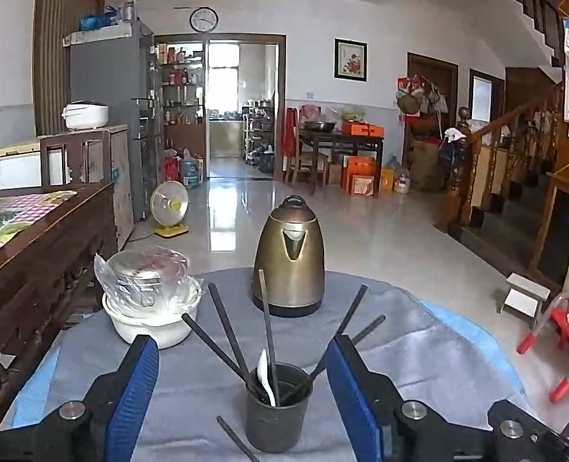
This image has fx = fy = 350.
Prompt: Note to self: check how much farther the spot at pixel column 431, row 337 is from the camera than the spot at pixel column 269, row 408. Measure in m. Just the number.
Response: 0.28

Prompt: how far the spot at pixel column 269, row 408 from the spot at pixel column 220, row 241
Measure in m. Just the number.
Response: 2.30

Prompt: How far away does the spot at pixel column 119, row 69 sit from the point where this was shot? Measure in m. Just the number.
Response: 2.40

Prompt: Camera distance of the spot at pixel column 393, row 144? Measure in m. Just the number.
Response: 4.81

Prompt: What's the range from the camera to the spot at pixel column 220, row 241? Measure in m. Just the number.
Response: 2.61

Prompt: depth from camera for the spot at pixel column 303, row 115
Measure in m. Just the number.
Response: 4.38

